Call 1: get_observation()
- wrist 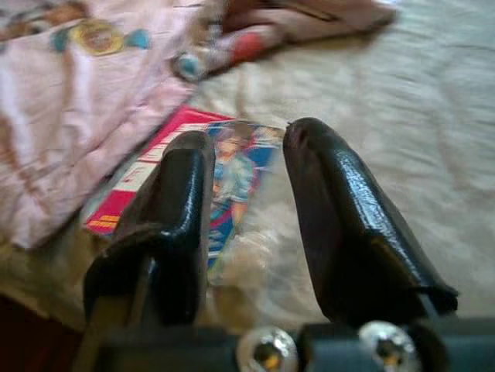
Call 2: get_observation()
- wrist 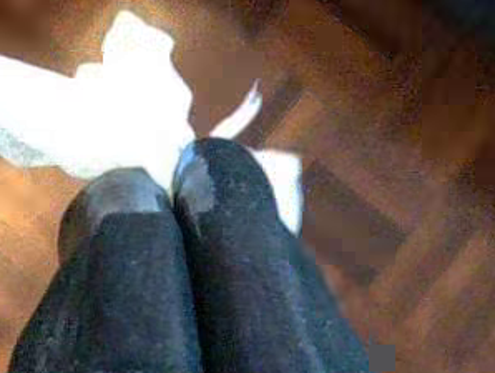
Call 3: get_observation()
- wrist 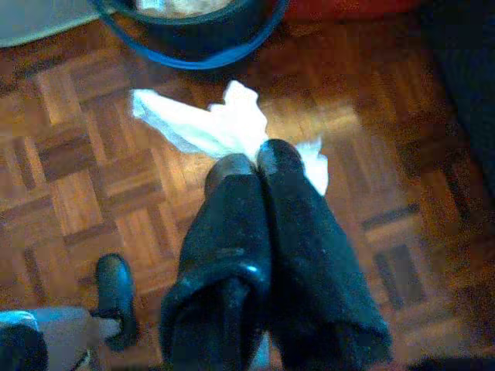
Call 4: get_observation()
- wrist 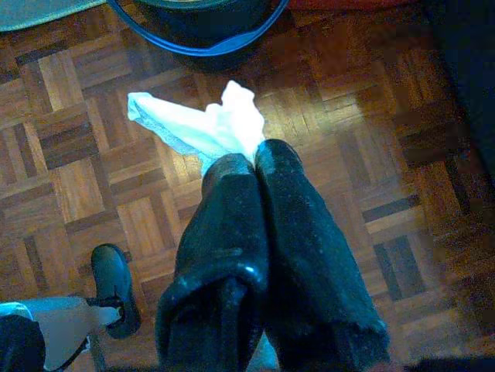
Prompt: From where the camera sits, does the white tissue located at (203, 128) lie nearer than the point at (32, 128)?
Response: Yes

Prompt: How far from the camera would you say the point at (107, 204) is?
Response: Roughly 670 mm

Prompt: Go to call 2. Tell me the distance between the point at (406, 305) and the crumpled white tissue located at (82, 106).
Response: Roughly 632 mm

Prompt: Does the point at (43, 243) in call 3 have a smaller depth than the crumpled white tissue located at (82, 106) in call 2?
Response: No

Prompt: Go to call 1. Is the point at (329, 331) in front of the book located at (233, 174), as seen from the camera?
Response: Yes

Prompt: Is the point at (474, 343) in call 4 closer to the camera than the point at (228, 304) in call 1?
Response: No

